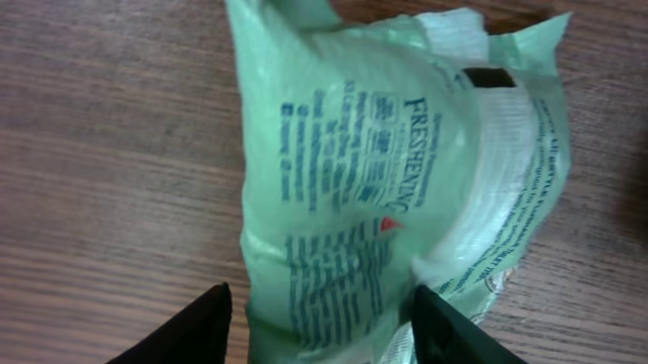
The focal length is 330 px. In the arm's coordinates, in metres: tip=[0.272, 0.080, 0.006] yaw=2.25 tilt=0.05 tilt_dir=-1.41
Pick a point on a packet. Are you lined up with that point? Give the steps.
Packet: pixel (406, 129)
Going straight down, the gripper lands at: (320, 301)
Offset right in the picture ≈ 0.019 m
Offset up in the picture ≈ 0.052 m
Picture right, in the arm's axes = (cos(yaw), sin(yaw)) = (cos(2.25), sin(2.25)) = (-0.628, 0.778)
Picture up, in the arm's axes = (-sin(yaw), cos(yaw)) = (-0.778, -0.628)
Move = offset right × picture right + offset up × picture up = 0.019 × (-0.628, 0.778) + 0.052 × (-0.778, -0.628) = (-0.052, -0.018) m
Goal = tip + move = (0.272, 0.080) + (-0.052, -0.018) = (0.220, 0.062) m
Length of the move = √((-0.052)² + (-0.018)²) = 0.055 m
Lined up (within 0.02 m)? 0.055 ≥ 0.02, so no
